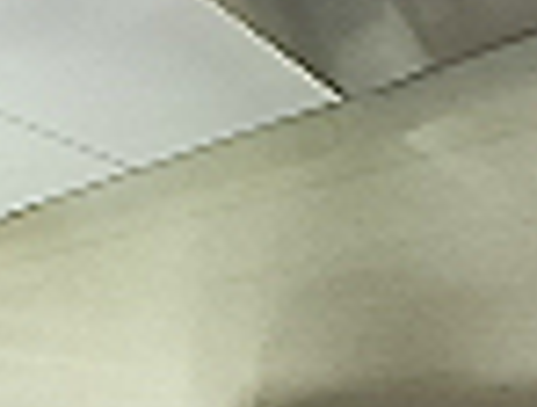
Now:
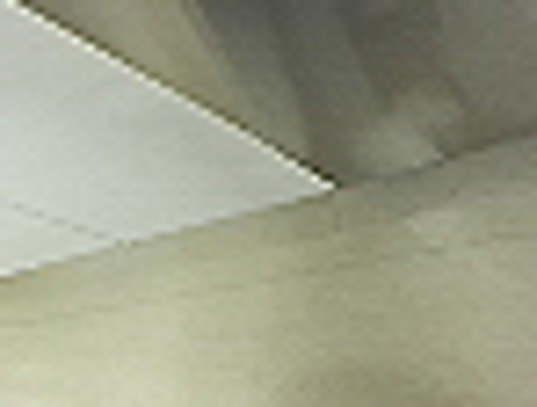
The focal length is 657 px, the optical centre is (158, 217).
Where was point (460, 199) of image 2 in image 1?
[458, 106]
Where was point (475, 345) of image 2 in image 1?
[471, 238]
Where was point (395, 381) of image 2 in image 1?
[396, 278]
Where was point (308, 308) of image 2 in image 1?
[313, 219]
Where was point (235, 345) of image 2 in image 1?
[244, 258]
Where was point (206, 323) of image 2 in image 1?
[215, 241]
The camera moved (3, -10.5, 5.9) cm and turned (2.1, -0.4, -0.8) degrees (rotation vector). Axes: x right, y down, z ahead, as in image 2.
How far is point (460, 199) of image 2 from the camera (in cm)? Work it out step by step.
Match in image 1: (458, 106)
Lens distortion: small
Corrected for the turn = (458, 106) rotated by (-2.1, 0.4, 0.8) degrees = (463, 135)
Parallax in y = 135 - 199 = -64 px
Pixels from centre = 135 - 217 = -82 px
Depth = (focal length * move down - pixels from centre * move ahead) / parallax = (657 * (-10.5) - (-82) * 5.9) / (-64) = (-6898.5 - (-483.8)) / (-64) = -6414.7 / (-64) = 100.2 cm
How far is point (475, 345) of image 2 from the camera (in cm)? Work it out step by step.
Match in image 1: (471, 238)
Lens distortion: small
Corrected for the turn = (471, 238) rotated by (-2.1, 0.4, 0.8) degrees = (477, 267)
Parallax in y = 267 - 345 = -78 px
Pixels from centre = 267 - 217 = 50 px
Depth = (focal length * move down - pixels from centre * move ahead) / parallax = (657 * (-10.5) - 50 * 5.9) / (-78) = (-6898.5 - 295) / (-78) = -7193.5 / (-78) = 92.2 cm
